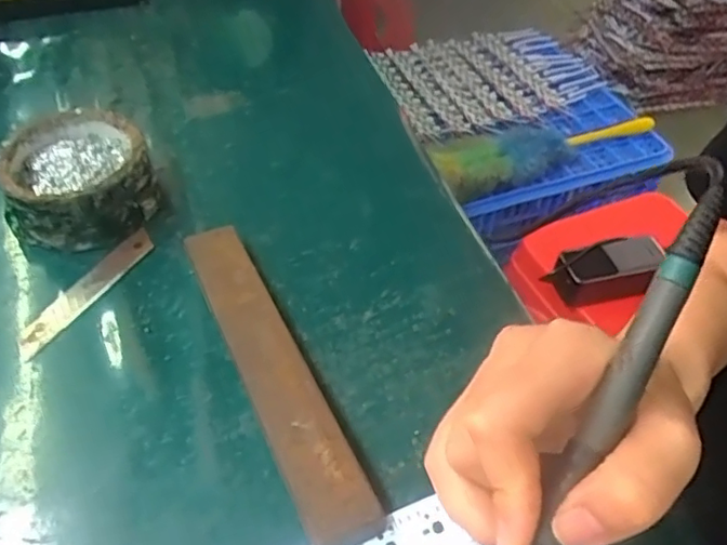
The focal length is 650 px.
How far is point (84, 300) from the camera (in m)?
0.359
